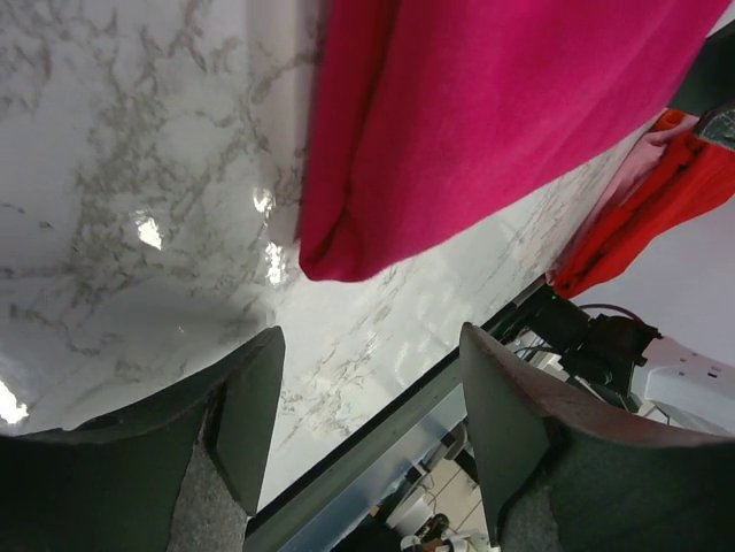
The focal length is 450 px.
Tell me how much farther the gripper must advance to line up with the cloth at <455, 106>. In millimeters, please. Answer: Something like 9 mm.
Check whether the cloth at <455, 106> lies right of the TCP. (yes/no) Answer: Yes.
